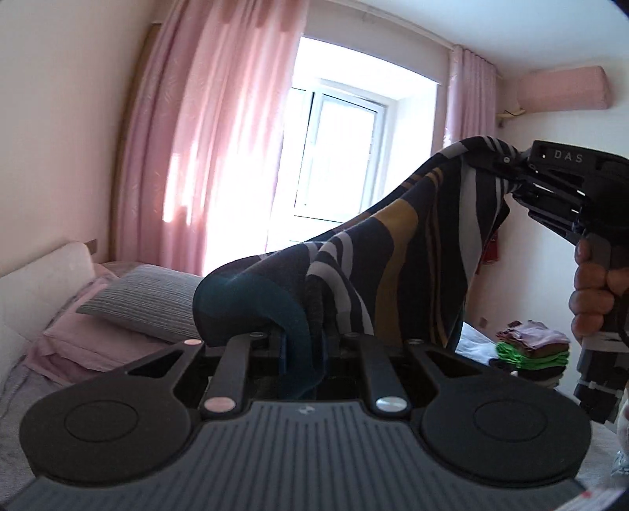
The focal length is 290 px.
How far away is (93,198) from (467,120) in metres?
2.58

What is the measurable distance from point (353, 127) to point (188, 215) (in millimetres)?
1656

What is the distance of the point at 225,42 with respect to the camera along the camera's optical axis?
4.707 feet

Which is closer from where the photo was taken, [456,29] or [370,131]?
[456,29]

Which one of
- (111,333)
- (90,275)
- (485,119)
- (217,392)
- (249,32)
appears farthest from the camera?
(485,119)

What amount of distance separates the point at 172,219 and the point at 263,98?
3.010 feet

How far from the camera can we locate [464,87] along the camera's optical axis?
6.036ft

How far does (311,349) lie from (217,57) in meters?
1.88

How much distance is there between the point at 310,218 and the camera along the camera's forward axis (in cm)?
255.8

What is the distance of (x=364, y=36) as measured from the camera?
5.685 ft

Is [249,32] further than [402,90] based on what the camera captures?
No

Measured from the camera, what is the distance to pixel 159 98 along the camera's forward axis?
1.39m

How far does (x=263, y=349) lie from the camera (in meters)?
0.10

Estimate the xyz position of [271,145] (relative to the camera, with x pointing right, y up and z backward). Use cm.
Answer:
(-23.1, 64.3, -172.3)

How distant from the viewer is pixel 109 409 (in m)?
0.05

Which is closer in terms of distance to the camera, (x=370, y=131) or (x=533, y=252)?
(x=533, y=252)

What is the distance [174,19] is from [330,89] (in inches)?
58.06

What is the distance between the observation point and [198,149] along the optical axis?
159.0cm

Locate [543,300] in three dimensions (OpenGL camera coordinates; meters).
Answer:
(1.672, -0.360, -1.576)

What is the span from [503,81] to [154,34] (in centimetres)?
288.0

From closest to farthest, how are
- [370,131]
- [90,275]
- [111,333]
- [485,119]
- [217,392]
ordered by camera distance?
[217,392] → [111,333] → [90,275] → [485,119] → [370,131]

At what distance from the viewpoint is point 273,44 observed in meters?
1.55

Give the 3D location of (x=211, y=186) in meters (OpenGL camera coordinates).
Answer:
(-0.583, 0.381, -1.670)
